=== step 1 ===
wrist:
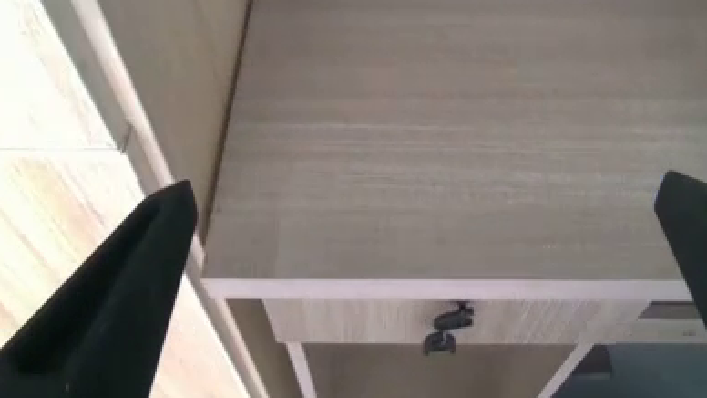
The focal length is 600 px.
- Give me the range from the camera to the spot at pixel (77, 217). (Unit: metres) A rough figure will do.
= 0.34
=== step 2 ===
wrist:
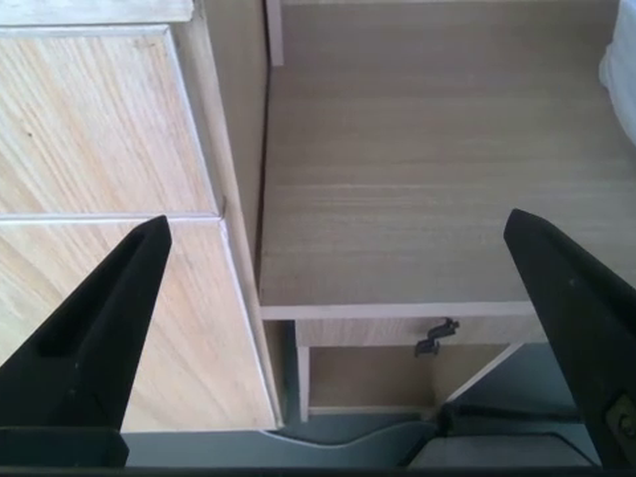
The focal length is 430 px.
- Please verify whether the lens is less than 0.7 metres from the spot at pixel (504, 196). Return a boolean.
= true
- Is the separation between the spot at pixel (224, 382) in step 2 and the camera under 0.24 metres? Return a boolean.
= false
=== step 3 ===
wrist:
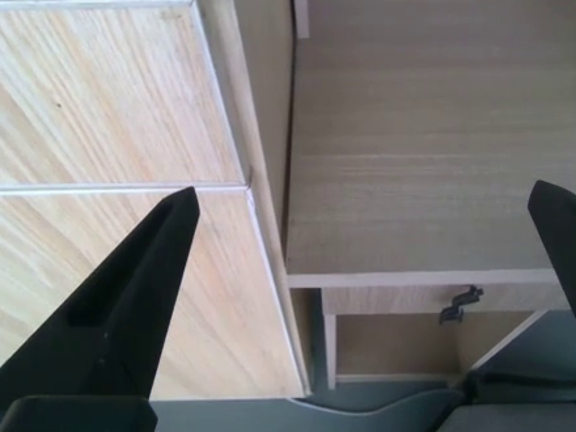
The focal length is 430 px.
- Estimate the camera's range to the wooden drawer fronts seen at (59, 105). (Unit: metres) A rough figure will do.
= 0.23
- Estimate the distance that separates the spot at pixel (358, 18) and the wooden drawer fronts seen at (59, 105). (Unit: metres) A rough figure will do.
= 0.44
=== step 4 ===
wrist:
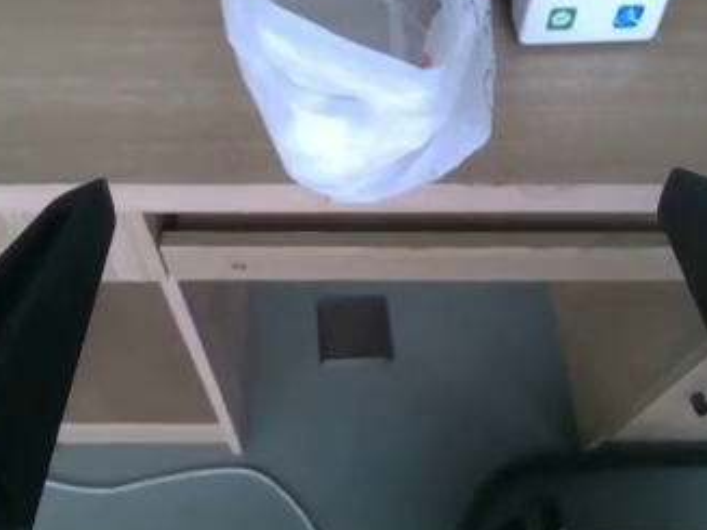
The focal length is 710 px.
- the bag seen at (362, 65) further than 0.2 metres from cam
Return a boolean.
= true
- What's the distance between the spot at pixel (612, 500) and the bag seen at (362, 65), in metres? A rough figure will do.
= 0.90
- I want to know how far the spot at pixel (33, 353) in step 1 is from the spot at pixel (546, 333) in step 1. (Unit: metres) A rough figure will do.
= 0.45
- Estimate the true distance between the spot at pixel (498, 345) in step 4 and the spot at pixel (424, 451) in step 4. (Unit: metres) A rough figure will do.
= 0.21
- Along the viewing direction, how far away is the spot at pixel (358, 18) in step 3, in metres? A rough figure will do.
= 0.56
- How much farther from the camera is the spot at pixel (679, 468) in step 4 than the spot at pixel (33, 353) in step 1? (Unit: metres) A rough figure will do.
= 0.97
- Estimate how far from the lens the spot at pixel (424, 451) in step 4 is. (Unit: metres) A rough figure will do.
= 1.04
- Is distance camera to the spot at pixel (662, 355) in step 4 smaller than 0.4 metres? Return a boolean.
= false
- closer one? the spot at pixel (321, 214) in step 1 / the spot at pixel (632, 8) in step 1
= spot at pixel (321, 214) in step 1
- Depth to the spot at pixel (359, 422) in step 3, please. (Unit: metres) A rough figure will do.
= 0.93
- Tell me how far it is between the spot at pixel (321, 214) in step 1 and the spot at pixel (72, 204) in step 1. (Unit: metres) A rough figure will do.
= 0.15
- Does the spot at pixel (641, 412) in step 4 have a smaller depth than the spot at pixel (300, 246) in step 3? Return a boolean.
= false
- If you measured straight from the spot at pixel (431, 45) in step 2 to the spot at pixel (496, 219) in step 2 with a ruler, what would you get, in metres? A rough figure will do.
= 0.29
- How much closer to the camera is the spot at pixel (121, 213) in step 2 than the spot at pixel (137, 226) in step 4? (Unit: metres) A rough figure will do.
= 0.21
